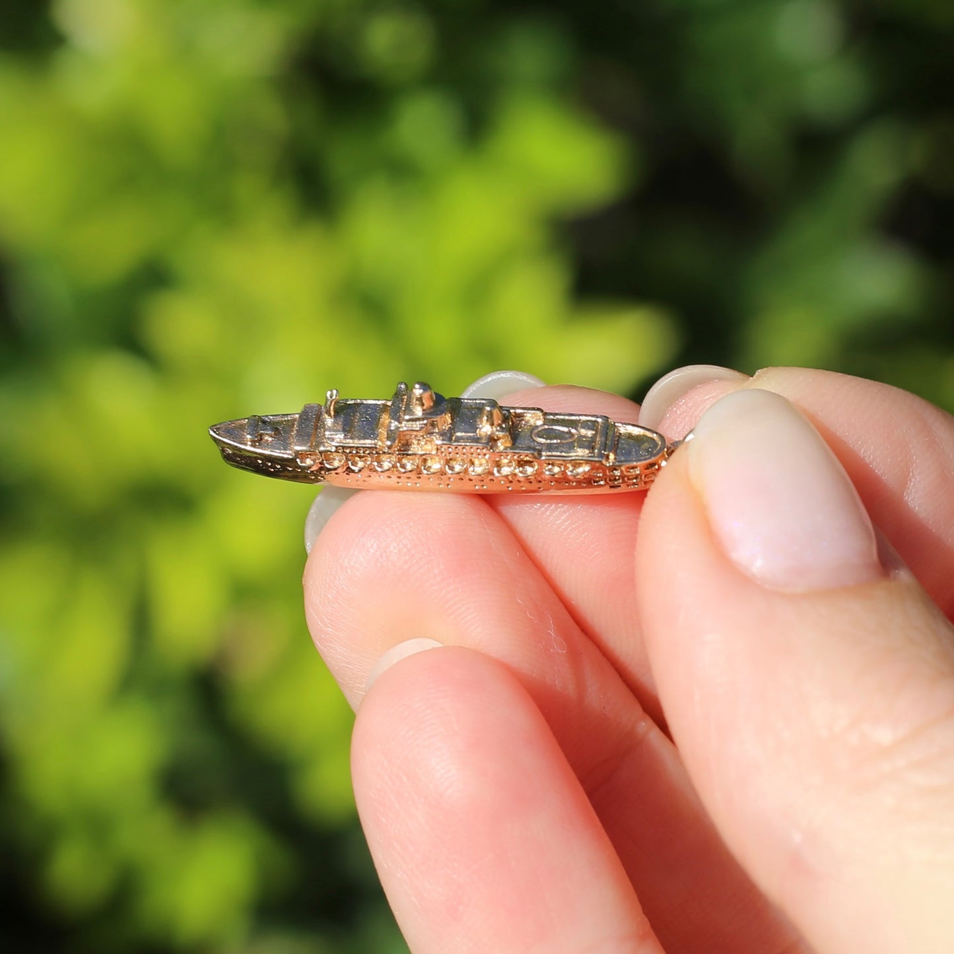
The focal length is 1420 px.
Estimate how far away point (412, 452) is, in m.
0.100
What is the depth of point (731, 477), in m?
0.082
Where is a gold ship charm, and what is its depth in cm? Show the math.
Location: (445, 446)
Opposite edges: (212, 439), (667, 454)
Size in pixels = √((667 - 212)² + (454 - 439)²) = 455 px
True size ≈ 3.2 cm
Distance = focal length × true size / size in pixels = 1420 × 3.2 / 455 = 10.0 cm
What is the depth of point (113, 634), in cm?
12.4
